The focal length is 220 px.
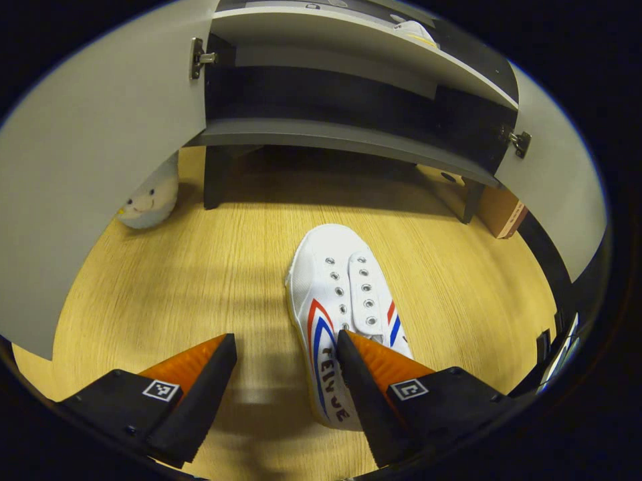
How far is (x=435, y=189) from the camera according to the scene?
466mm

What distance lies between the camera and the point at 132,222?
19.4 cm

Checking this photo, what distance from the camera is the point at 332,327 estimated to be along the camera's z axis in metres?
0.14

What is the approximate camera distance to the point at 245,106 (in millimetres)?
298

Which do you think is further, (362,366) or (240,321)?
(240,321)

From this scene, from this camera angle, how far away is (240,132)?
188 mm

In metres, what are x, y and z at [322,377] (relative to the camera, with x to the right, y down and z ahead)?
(0.005, 0.105, 0.117)

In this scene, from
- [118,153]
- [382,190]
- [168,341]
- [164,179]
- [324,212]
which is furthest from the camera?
[382,190]

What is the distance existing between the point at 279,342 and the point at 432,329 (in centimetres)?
17.0

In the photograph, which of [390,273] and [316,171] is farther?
[316,171]

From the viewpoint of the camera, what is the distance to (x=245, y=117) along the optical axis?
9.41 inches

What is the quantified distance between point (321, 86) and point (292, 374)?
22.41 inches

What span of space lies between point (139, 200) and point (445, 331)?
40.2 centimetres

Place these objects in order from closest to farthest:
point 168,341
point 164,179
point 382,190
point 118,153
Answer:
point 118,153, point 168,341, point 164,179, point 382,190

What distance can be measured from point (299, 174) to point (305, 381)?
0.37 meters

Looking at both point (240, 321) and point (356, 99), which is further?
point (356, 99)

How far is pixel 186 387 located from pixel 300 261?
150 millimetres

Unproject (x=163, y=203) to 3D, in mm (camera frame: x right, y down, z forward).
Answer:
(-199, -56, 215)

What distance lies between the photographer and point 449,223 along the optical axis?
0.37 meters

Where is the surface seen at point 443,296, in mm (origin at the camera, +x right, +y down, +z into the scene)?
(164, 80, 239)

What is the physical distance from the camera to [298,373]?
0.15 metres

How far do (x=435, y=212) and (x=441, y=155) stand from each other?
0.14 m

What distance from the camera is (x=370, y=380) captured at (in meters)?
0.08
